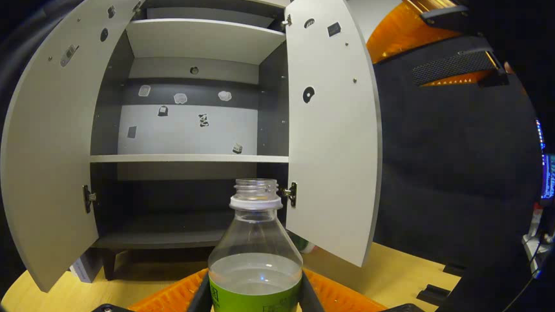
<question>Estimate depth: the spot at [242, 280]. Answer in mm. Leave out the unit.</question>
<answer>91</answer>
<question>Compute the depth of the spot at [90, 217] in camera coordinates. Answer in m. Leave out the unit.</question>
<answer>0.257</answer>
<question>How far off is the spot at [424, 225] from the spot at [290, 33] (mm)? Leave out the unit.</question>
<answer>1278</answer>
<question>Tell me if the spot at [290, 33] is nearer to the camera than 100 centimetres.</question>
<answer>Yes.</answer>
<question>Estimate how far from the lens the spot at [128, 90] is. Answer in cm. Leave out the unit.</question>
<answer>53.2</answer>
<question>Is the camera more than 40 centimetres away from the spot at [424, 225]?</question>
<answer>Yes.</answer>
